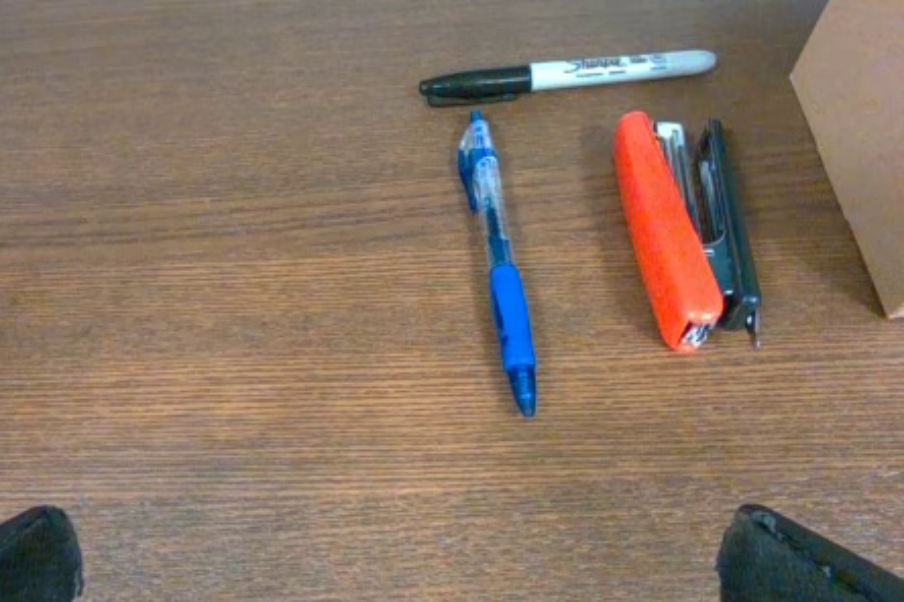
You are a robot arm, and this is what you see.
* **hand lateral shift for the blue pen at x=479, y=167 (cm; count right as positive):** 3.0
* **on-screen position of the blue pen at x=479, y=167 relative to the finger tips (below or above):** above
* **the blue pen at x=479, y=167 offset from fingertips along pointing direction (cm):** 19.8
